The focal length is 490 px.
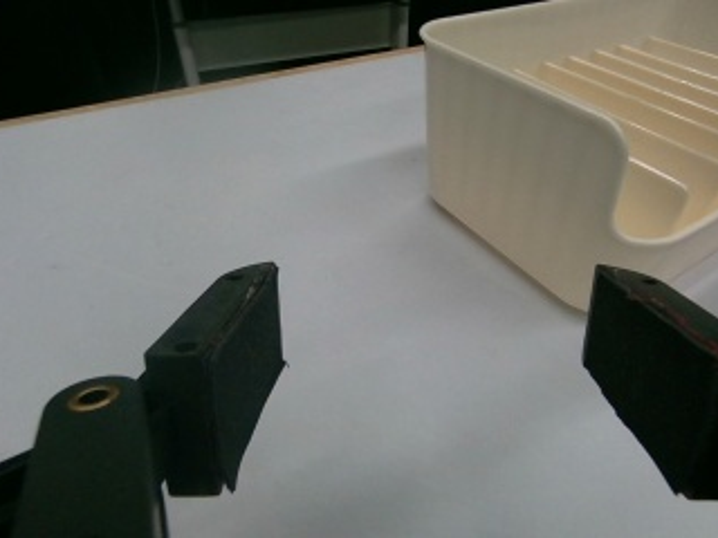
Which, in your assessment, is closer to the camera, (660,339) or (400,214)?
(660,339)

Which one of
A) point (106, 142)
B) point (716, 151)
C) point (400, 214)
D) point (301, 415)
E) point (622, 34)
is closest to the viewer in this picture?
point (301, 415)

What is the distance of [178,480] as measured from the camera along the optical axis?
0.240ft

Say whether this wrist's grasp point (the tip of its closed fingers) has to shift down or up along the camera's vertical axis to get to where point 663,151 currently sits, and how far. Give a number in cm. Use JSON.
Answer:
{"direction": "up", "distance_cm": 6.1}

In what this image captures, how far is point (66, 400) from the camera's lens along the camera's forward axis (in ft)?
0.22

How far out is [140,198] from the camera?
0.953 ft

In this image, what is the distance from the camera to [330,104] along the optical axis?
387 millimetres

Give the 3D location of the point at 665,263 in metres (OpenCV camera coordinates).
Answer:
(0.128, -0.002, 0.195)

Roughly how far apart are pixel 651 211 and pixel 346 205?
15.7 centimetres

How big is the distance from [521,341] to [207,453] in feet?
0.54

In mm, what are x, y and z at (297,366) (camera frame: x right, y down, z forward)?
(-25, 40, 201)

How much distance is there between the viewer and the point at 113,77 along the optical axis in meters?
1.50

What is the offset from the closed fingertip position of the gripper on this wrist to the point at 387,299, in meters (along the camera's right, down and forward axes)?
(-0.003, 0.007, 0.115)

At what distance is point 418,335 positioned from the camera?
21.1cm

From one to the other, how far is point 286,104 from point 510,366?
281mm

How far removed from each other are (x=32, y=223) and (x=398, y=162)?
21.3cm

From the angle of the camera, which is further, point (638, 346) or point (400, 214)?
point (400, 214)

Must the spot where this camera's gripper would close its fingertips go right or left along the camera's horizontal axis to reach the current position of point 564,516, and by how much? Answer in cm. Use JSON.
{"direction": "right", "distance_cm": 5.0}

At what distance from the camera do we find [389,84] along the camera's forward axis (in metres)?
0.42

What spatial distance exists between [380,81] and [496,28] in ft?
0.60

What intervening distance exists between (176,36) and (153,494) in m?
1.68

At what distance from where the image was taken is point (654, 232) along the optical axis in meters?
0.19

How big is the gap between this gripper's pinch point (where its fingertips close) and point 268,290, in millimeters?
40

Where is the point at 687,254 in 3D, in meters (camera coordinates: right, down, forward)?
(0.147, -0.007, 0.207)

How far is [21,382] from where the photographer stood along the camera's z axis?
0.20 metres

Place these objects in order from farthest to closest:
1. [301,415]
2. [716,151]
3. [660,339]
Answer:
[716,151]
[301,415]
[660,339]

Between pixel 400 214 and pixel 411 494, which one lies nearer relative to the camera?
pixel 411 494
